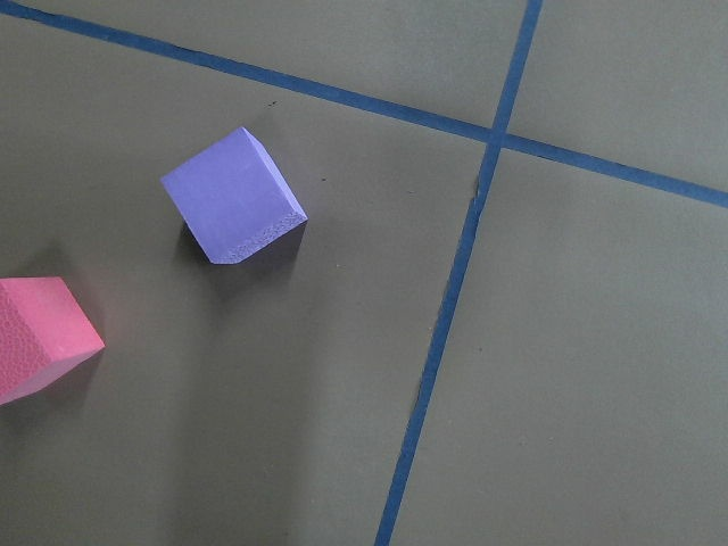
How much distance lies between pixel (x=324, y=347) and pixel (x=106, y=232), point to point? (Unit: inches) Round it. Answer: Roughly 7 in.
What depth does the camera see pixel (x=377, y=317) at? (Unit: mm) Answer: I'd estimate 370 mm.
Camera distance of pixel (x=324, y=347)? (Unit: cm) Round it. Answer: It's about 37 cm away.
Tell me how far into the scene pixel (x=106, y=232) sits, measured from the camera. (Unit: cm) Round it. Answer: Its depth is about 37 cm.
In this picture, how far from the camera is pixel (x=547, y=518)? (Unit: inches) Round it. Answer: Maybe 15 in.
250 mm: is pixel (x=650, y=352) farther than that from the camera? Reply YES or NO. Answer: YES.
